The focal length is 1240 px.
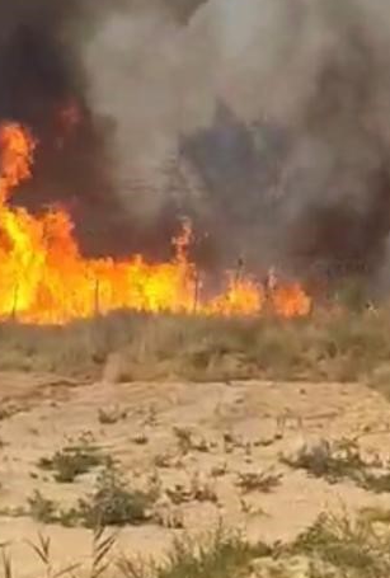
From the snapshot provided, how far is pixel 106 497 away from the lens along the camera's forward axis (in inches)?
354

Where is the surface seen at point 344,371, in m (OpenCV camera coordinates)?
(2.10, 1.15, 17.39)

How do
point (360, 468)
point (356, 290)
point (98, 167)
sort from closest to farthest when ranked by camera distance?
point (360, 468), point (356, 290), point (98, 167)

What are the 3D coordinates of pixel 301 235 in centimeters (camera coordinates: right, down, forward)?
(301, -151, 3486)

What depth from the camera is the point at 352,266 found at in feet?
111

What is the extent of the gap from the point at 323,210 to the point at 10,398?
62.4ft

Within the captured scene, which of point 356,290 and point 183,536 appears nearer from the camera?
point 183,536

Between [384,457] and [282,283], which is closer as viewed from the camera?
[384,457]

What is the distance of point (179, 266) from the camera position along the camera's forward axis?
33022 mm

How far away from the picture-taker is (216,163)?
3748cm

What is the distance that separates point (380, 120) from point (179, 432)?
23302 millimetres

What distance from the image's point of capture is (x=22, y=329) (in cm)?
2289

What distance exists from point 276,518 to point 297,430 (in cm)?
503

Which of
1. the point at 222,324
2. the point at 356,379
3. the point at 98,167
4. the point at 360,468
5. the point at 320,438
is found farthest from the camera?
the point at 98,167

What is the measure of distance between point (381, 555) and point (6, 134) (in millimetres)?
27816

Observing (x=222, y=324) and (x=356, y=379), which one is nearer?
(x=356, y=379)

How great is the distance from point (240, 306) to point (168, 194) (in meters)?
8.10

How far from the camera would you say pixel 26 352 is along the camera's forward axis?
2076 centimetres

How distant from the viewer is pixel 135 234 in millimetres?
34096

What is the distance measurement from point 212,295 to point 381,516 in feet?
77.8

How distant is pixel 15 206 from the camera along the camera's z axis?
32.6 meters

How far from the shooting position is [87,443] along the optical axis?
13.1m

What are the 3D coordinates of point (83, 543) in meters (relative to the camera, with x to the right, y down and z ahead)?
(-0.72, 1.64, 8.10)
